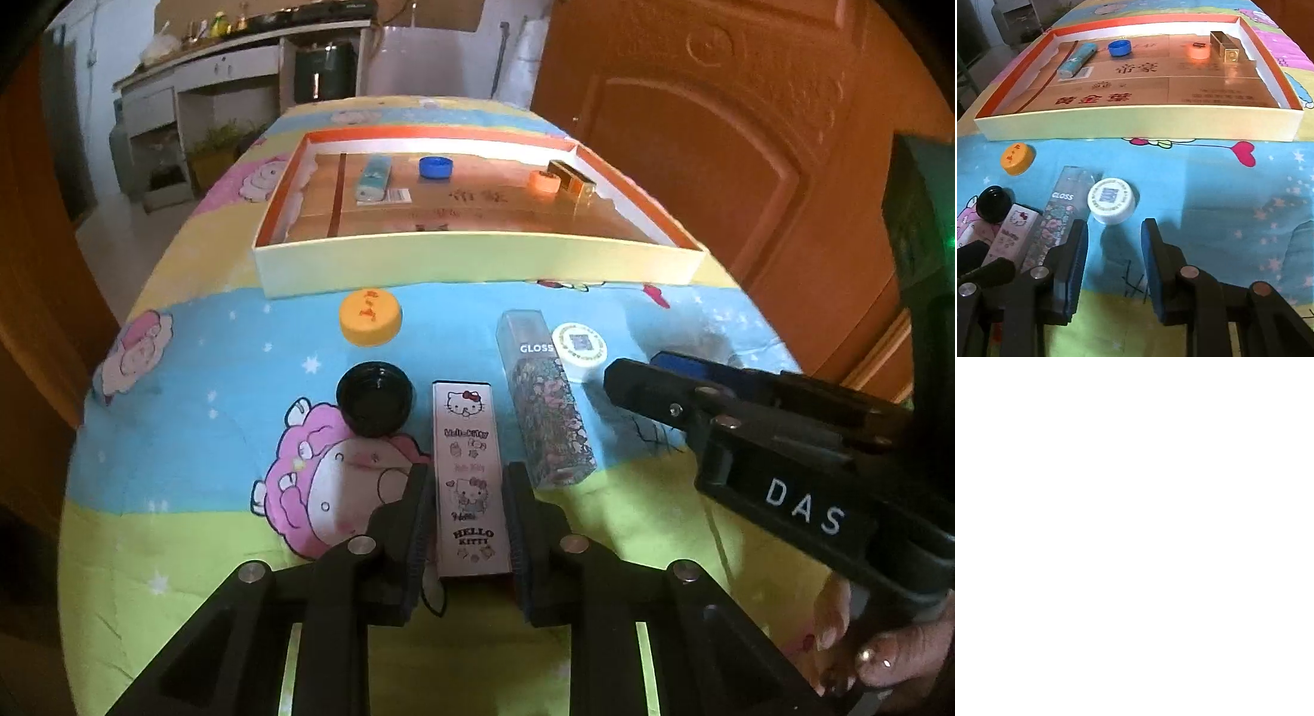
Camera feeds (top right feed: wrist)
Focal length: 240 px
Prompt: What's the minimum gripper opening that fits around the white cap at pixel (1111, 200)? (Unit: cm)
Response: 3.0 cm

